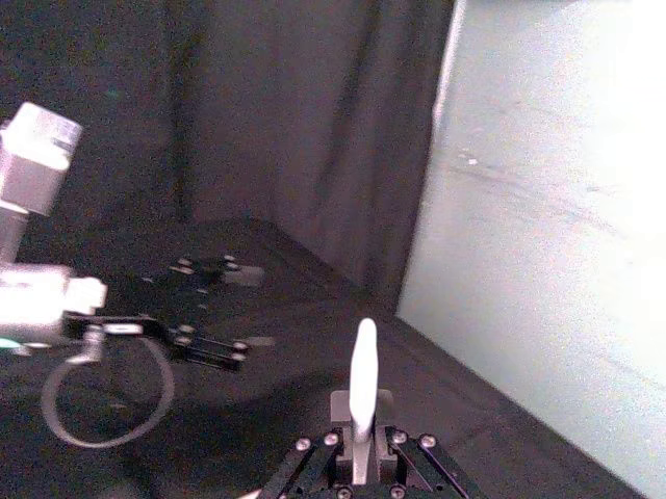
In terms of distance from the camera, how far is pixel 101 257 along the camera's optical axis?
0.626 metres

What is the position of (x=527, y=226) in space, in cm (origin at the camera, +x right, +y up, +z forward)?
(34.3, 4.3, 71.9)

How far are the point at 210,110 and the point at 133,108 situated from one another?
0.123 metres

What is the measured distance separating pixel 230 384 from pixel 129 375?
9.8cm

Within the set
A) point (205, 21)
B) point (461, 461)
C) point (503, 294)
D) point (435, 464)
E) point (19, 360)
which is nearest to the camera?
point (435, 464)

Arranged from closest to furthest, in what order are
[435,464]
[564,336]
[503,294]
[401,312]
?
[435,464] < [564,336] < [503,294] < [401,312]

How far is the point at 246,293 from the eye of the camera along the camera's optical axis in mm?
583

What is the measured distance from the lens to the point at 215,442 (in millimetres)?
349

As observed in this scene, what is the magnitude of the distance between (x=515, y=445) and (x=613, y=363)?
0.368 m

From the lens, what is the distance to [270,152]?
2.604ft

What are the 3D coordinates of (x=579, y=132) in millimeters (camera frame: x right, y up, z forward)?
(383, 183, 631)

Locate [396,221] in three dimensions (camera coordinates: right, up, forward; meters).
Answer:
(0.139, 0.061, 0.883)

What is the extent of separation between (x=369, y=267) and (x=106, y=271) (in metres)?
0.545

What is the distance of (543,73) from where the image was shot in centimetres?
65.9

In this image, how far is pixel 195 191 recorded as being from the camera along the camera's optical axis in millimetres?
768

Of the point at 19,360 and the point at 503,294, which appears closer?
the point at 19,360

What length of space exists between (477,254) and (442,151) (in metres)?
0.221

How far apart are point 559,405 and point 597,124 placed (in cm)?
48.0

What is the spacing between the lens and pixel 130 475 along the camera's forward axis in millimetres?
310

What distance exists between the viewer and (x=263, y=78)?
2.358 feet

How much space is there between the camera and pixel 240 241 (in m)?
0.742
